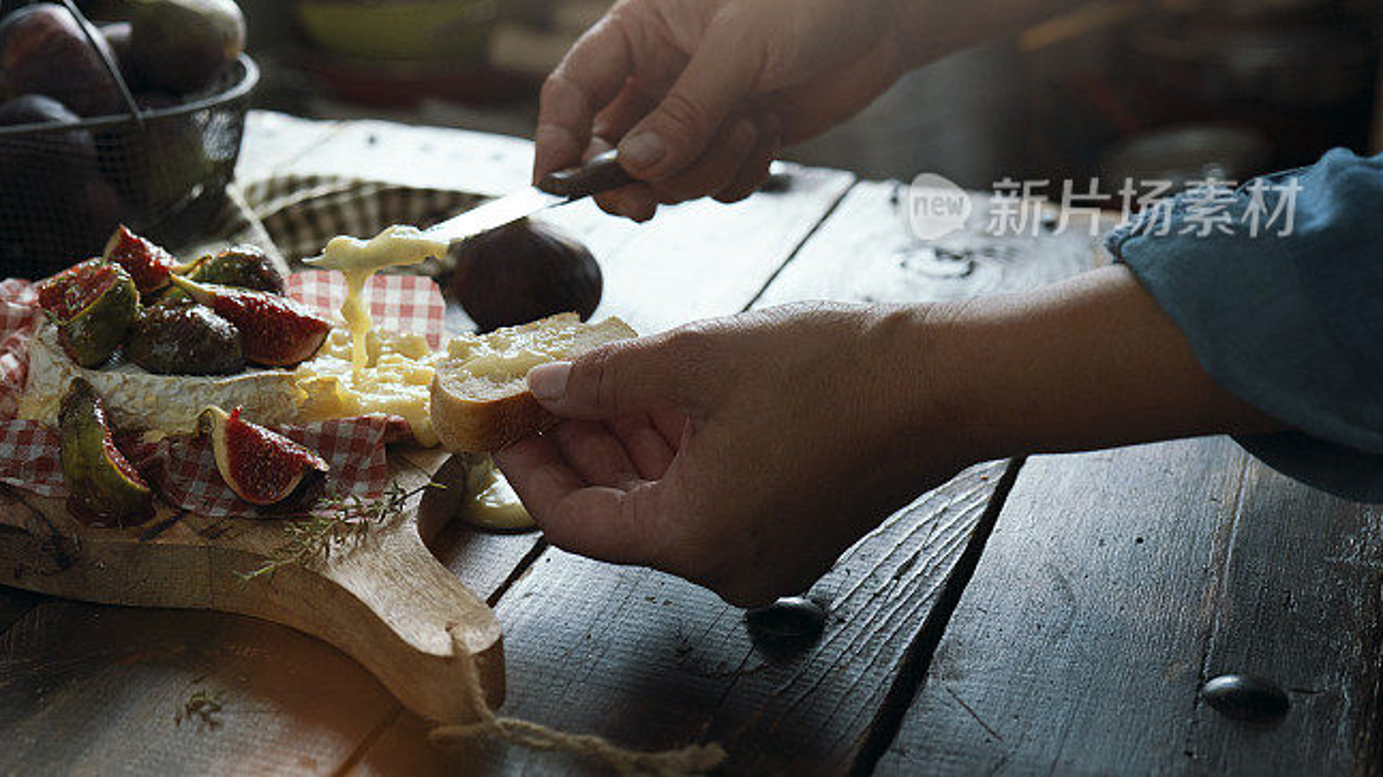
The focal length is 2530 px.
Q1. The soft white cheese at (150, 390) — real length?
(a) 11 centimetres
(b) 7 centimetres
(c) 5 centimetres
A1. a

